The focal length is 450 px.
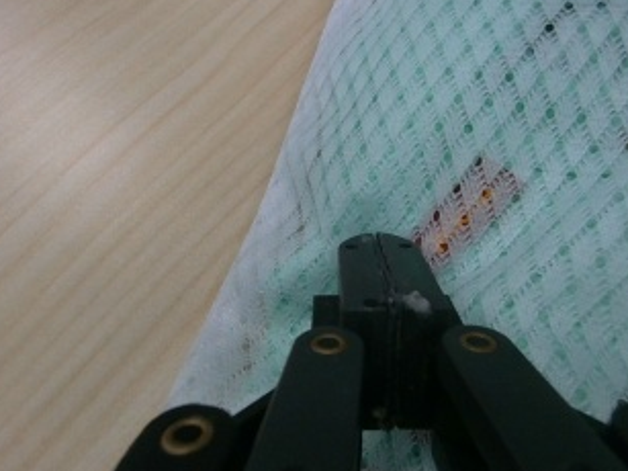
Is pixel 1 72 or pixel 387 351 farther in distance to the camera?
pixel 1 72

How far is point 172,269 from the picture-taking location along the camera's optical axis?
0.442 ft

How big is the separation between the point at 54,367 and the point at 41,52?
13.5 cm

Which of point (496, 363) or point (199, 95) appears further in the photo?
point (199, 95)

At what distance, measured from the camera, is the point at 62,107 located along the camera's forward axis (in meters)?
0.174

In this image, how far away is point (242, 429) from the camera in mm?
62

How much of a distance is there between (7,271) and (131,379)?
59mm

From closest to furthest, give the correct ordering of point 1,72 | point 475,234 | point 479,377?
point 479,377 → point 475,234 → point 1,72

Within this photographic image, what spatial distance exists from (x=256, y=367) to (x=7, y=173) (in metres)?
0.126

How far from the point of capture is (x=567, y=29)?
134 millimetres

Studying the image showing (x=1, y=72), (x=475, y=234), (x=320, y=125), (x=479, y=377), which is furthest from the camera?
(x=1, y=72)

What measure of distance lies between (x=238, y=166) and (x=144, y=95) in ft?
0.176

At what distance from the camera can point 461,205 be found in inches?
4.51

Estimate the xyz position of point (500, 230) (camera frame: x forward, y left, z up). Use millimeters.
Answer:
(109, -47, 1)

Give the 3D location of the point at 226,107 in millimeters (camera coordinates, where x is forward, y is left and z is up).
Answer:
(160, 31, 45)

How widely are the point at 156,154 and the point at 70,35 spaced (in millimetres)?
82

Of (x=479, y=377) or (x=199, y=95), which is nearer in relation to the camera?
(x=479, y=377)

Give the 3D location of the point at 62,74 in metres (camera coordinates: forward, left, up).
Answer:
(0.182, 0.100, 0.064)

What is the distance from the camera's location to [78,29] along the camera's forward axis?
0.193m

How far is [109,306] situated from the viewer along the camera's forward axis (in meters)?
0.133

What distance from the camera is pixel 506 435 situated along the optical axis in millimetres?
50

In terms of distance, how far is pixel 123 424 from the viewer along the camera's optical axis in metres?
0.117
